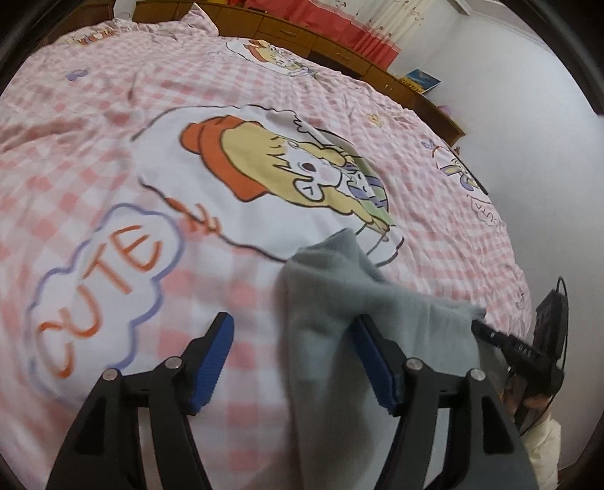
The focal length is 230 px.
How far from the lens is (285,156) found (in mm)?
226

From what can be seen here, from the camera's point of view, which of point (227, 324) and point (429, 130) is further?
point (429, 130)

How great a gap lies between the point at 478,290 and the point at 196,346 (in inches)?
16.47

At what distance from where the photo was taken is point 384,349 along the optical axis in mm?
84

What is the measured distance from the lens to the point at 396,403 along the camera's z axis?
60mm

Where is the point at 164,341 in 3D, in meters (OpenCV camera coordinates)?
(-0.059, 0.039, 0.090)

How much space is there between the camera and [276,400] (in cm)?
10.6

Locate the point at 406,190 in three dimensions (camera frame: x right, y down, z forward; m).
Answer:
(0.187, -0.110, 0.337)

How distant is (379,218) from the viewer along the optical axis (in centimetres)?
25.0

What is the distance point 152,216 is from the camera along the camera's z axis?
0.412 ft

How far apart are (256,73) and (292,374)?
0.49 m

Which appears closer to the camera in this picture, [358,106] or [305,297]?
[305,297]

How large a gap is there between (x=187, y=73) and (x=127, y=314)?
0.39 metres

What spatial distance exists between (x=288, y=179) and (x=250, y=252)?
94mm

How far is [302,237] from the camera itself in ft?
0.57

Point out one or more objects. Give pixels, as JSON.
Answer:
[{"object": "pink checked bedspread", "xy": [94, 124]}]

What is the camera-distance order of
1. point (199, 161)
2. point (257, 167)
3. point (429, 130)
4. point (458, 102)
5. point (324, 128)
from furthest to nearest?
point (458, 102) > point (429, 130) > point (324, 128) > point (257, 167) > point (199, 161)

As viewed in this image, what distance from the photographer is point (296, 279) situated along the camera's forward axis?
0.425 ft
